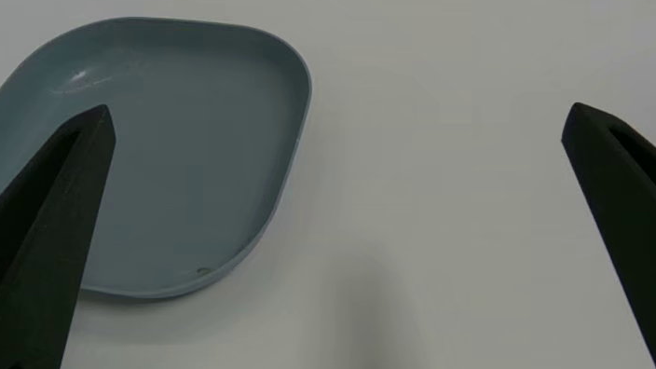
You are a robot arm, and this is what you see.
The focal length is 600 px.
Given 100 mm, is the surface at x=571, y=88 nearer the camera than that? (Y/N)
N
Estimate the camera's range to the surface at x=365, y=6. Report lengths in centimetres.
29.7 cm
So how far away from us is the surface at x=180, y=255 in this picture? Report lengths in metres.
0.211 m
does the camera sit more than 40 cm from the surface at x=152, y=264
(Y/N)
N
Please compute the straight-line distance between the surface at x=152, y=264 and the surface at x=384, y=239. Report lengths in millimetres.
81 mm
